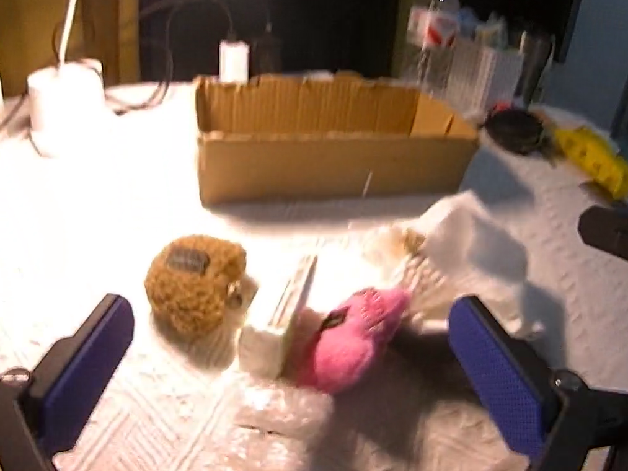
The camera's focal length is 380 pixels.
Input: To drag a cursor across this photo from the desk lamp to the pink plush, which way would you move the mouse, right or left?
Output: right
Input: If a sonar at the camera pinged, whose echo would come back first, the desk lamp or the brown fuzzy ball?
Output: the brown fuzzy ball
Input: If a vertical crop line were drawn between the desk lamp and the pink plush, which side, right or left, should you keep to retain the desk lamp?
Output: left
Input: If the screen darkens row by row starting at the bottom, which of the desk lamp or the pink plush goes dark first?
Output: the pink plush
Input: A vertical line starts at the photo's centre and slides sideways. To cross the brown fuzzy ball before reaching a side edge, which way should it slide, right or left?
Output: left
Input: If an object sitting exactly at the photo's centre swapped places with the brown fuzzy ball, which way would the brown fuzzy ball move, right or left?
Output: right
